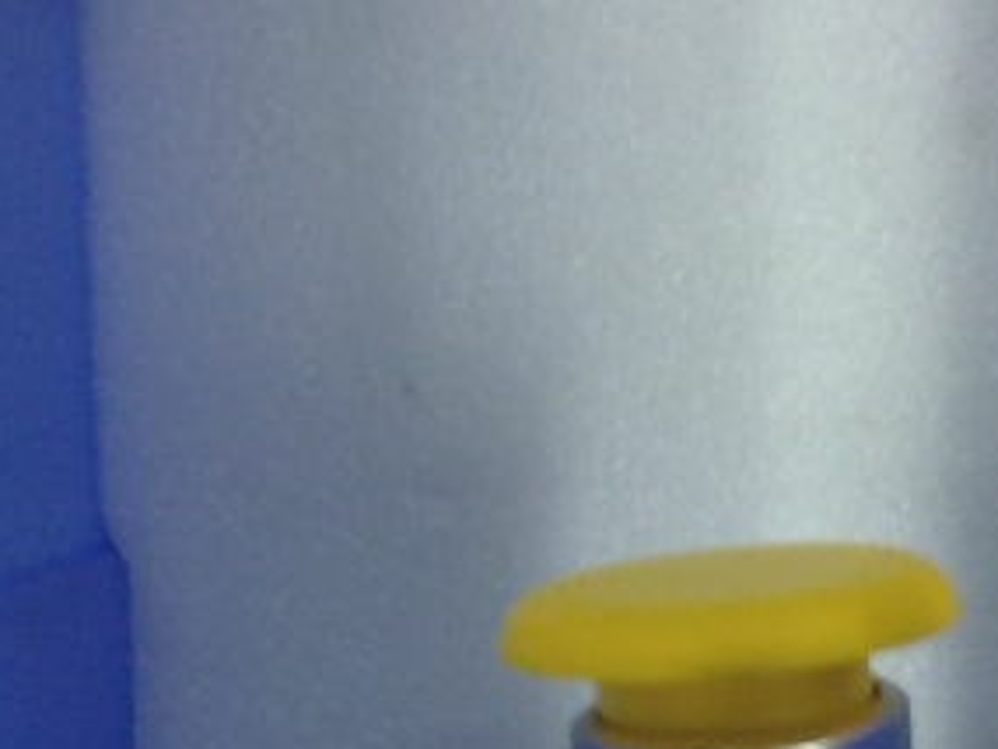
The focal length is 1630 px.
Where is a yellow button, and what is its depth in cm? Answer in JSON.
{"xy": [740, 642], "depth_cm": 13.1}
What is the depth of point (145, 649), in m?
0.188
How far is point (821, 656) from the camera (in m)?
0.132
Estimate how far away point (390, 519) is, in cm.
18.7
